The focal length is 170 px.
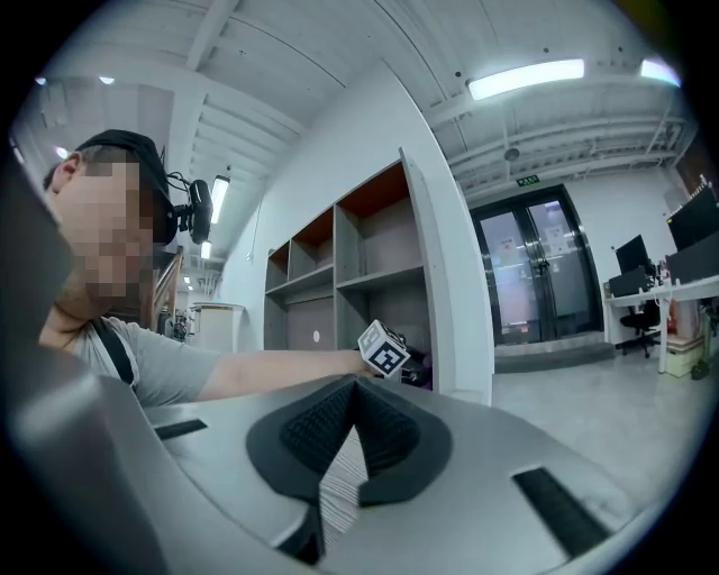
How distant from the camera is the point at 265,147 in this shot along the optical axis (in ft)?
5.590

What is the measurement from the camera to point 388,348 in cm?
29.2

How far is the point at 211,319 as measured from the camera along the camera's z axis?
1.293 meters

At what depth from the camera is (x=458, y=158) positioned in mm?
1736

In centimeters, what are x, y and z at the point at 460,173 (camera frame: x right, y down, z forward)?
(147.3, -167.5, 196.0)

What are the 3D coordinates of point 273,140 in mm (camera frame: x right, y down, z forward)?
(-1109, -1917, 1633)

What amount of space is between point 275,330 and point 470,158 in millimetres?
3040

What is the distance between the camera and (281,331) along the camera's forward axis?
120.5 cm

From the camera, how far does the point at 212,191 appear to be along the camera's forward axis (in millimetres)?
1814

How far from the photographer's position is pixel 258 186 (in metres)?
2.352

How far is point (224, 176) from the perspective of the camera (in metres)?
1.700

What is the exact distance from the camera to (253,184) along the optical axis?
7.472ft

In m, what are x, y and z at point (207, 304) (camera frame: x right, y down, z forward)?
(-1.378, 0.152, 1.223)
